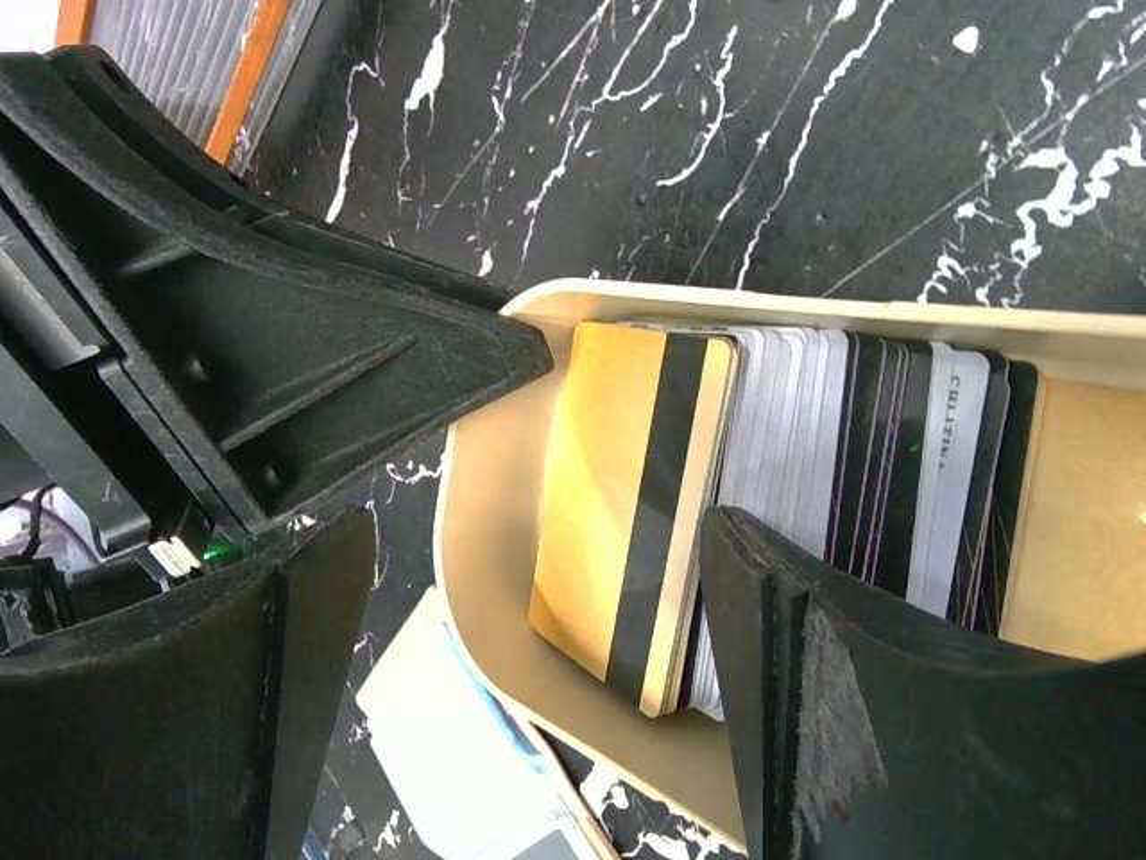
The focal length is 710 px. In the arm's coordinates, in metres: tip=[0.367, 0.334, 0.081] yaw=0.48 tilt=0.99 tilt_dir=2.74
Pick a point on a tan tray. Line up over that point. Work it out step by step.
Tan tray: at (1077, 592)
Spot straight below the gripper: (617, 492)
Offset right in the picture: about 0.089 m
Offset up in the picture: about -0.008 m
Picture right, in the arm's axes = (cos(yaw), sin(yaw)) = (cos(0.48), sin(0.48)) = (0.887, 0.462)
Picture up, in the arm's axes = (-sin(yaw), cos(yaw)) = (-0.462, 0.887)
Move = offset right * picture right + offset up * picture up = 0.089 * (0.887, 0.462) + (-0.008) * (-0.462, 0.887) = (0.083, 0.034) m
Target = tip + move = (0.367, 0.334) + (0.083, 0.034) = (0.450, 0.368) m
Length of the move = sqrt(0.083^2 + 0.034^2) = 0.090 m
Lined up before moving (within 0.02 m)? 0.090 >= 0.02, so no
